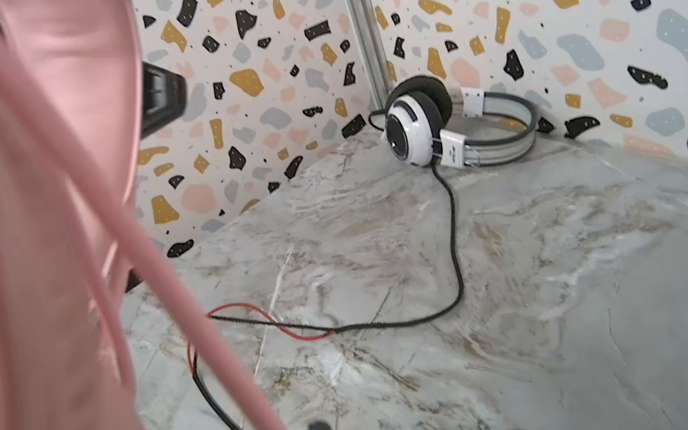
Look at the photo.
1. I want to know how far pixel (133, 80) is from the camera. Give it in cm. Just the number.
17.1
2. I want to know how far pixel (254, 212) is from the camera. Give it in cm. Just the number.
75.5
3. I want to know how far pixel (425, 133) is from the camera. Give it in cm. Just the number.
64.1
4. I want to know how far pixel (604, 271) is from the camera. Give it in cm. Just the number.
46.7
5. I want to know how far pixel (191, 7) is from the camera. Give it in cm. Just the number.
70.2
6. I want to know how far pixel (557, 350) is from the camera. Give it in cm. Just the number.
42.0
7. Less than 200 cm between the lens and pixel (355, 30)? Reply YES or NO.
YES.
